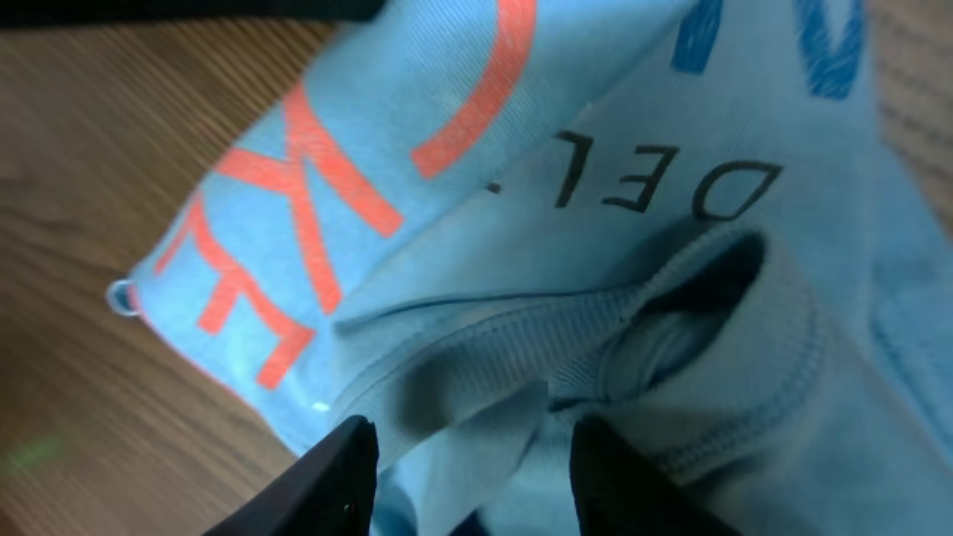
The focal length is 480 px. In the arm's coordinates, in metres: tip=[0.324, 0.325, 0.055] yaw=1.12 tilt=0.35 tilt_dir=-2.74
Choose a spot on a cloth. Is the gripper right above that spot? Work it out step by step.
Cloth: pixel (462, 221)
Going straight down, the gripper lands at: (523, 344)
Error right in the picture ~ -0.009 m
Error up in the picture ~ 0.041 m
Picture right, in the arm's axes = (cos(yaw), sin(yaw)) = (cos(1.12), sin(1.12)) = (0.436, 0.900)
Picture up, in the arm's axes = (-sin(yaw), cos(yaw)) = (-0.900, 0.436)
Move = error right * picture right + error up * picture up = -0.009 * (0.436, 0.900) + 0.041 * (-0.900, 0.436) = (-0.041, 0.010) m
New position = tip + move = (0.324, 0.325) + (-0.041, 0.010) = (0.283, 0.335) m
Length of the move = sqrt((-0.041)**2 + 0.010**2) = 0.042 m
Lined up (within 0.02 m)? 0.042 >= 0.02, so no
